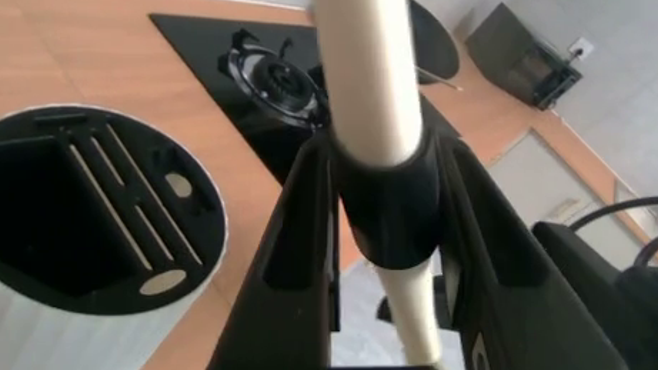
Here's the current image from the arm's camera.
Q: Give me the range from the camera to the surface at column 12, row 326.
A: ~21.1 centimeters
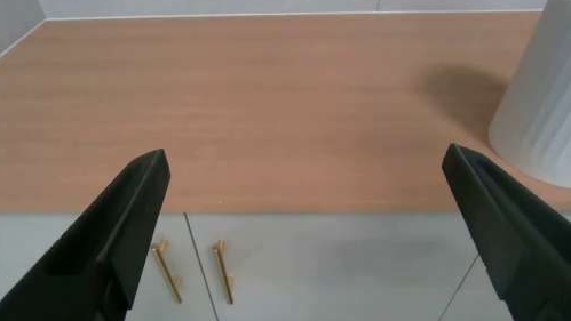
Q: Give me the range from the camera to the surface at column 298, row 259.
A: ~52.6 centimeters
